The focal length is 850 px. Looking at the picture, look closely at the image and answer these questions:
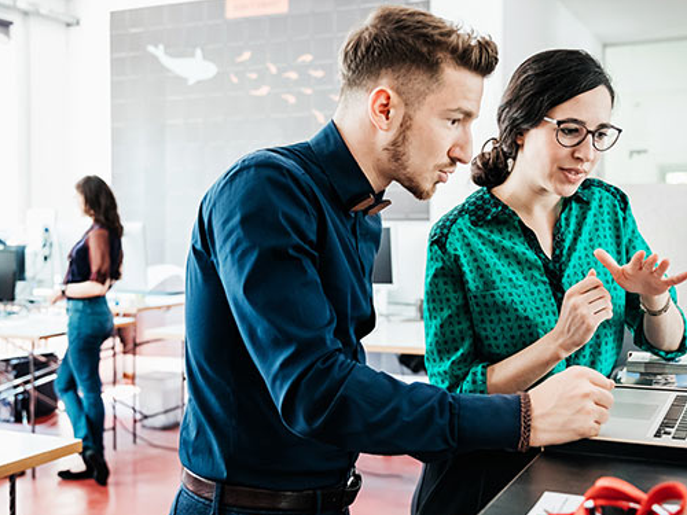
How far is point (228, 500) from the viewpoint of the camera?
117 centimetres

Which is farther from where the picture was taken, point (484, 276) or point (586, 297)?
point (484, 276)

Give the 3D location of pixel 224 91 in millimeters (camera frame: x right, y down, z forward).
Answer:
(-1023, -1436, 7404)

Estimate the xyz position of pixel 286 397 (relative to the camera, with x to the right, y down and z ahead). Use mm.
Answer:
(-66, 163, 990)

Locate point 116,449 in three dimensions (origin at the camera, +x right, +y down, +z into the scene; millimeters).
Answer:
(-1338, 1134, 5071)

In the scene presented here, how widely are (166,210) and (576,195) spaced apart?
628cm

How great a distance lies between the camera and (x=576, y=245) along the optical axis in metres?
1.67

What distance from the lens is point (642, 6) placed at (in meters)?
7.84

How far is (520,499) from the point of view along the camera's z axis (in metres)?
0.97

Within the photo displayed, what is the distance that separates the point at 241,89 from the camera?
7307 millimetres

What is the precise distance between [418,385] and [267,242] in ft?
0.82

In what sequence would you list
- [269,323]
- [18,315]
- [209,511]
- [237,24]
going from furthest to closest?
1. [237,24]
2. [18,315]
3. [209,511]
4. [269,323]

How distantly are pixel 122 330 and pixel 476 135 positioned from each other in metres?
3.13

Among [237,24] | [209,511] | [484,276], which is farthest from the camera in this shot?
[237,24]

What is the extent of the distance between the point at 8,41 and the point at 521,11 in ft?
15.3

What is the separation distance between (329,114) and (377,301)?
2.31m

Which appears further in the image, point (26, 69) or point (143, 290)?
point (26, 69)

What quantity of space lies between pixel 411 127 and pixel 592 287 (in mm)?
405

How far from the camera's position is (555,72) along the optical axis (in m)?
1.58

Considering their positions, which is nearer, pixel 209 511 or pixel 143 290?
pixel 209 511

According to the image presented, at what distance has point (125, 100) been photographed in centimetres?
792

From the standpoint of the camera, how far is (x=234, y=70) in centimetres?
735

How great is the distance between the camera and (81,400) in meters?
4.56
